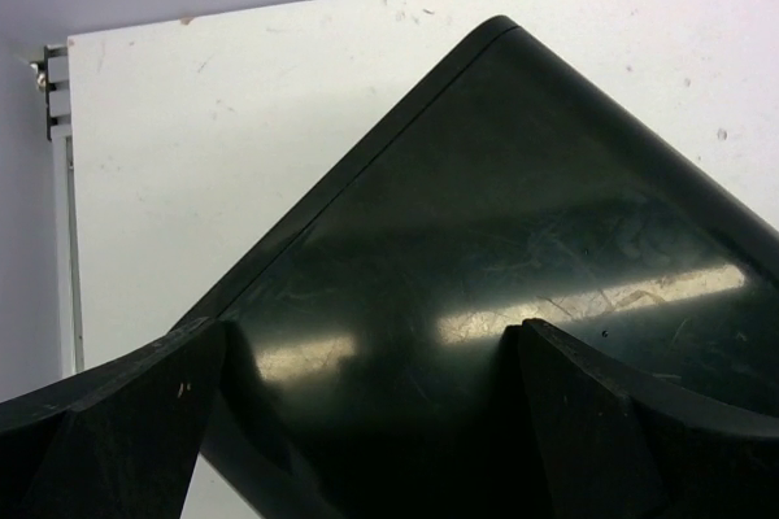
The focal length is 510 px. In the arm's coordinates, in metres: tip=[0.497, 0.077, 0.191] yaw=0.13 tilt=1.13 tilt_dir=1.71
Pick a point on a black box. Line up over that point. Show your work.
Black box: pixel (491, 217)
Spot straight below the gripper: (369, 334)
Error right in the picture ≈ 0.038 m
Error up in the picture ≈ 0.037 m
Picture right, in the arm's axes = (cos(yaw), sin(yaw)) = (cos(0.13), sin(0.13)) = (0.992, 0.130)
Picture up, in the arm's axes = (-sin(yaw), cos(yaw)) = (-0.130, 0.992)
Move = error right × picture right + error up × picture up = 0.038 × (0.992, 0.130) + 0.037 × (-0.130, 0.992) = (0.033, 0.042) m
New position = tip + move = (0.497, 0.077) + (0.033, 0.042) = (0.530, 0.119) m
Distance to move = √(0.033² + 0.042²) = 0.053 m
Lined up before the move (within 0.02 m)? 0.053 ≥ 0.02, so no
